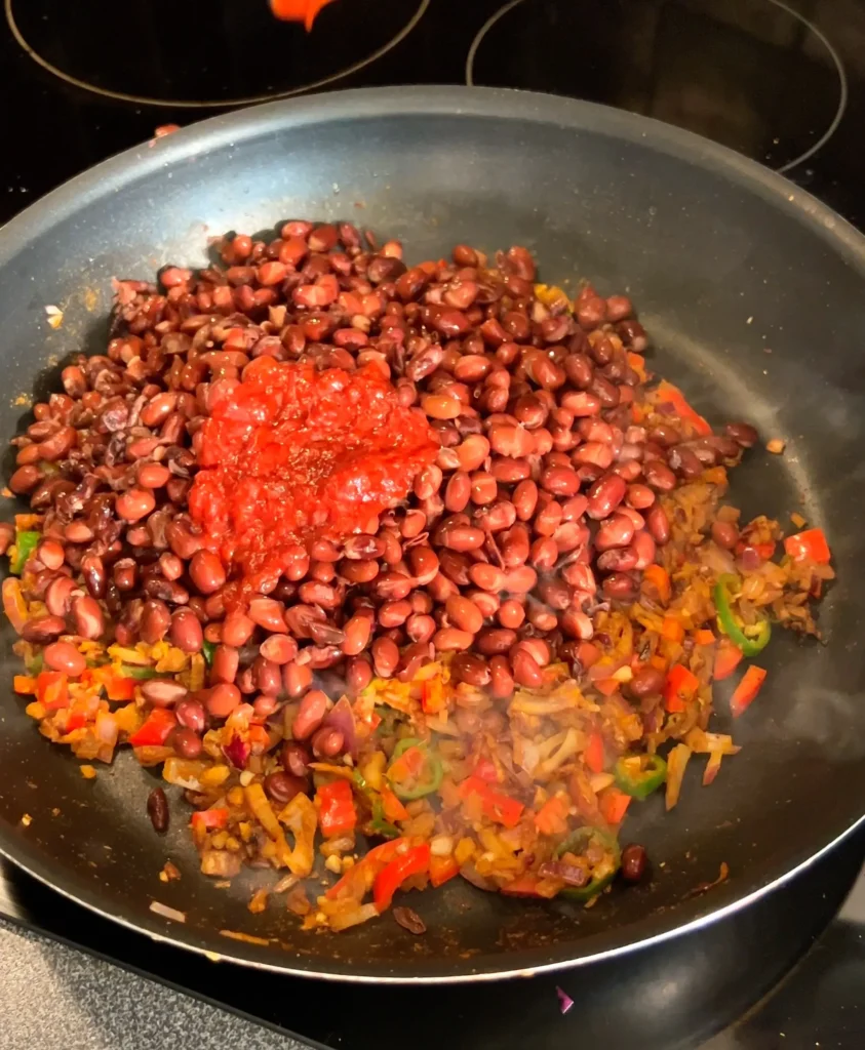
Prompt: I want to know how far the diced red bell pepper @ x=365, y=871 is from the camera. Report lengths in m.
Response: 0.417m

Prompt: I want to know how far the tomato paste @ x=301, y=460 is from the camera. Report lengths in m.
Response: 0.462m

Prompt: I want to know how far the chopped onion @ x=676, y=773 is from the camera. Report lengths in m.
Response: 0.435m

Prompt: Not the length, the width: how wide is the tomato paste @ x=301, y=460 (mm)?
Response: 78mm

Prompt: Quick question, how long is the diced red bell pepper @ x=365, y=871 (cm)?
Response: 2.7cm

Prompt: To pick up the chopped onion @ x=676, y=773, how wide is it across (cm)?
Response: 0.5cm

